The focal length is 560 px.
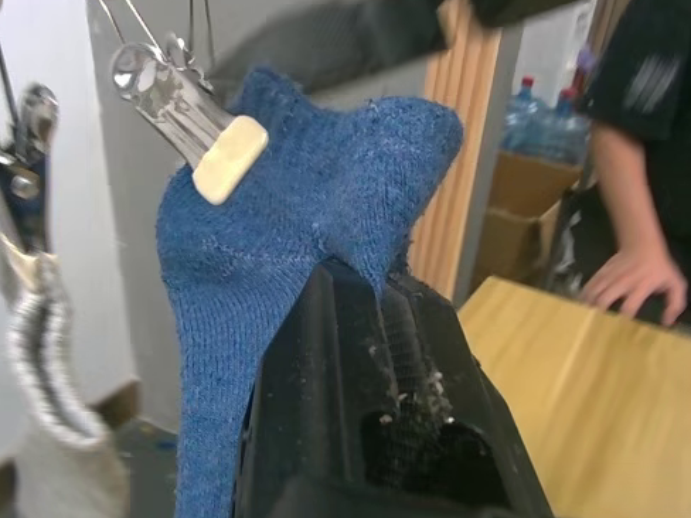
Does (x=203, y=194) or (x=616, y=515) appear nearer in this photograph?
(x=203, y=194)

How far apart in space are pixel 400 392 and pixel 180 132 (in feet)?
0.270

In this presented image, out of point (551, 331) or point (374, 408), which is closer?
point (374, 408)

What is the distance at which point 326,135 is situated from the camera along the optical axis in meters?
0.118

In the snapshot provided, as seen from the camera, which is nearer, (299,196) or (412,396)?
(412,396)

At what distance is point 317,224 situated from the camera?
111mm

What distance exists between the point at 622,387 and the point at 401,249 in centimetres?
36.7

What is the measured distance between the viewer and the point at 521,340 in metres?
0.462

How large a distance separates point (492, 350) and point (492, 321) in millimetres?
41

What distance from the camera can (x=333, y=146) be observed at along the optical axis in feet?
0.378

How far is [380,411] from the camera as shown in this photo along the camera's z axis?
61 millimetres

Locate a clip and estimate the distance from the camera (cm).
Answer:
[177,111], 12.2 cm

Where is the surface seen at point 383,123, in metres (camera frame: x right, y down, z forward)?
(0.007, -0.026, 0.110)

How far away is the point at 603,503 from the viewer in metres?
0.325

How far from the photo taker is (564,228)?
3.082 feet

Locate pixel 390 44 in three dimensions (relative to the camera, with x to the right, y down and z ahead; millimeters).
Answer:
(11, -54, 142)

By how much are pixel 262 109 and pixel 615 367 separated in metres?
0.383

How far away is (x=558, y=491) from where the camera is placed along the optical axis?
33.5 centimetres
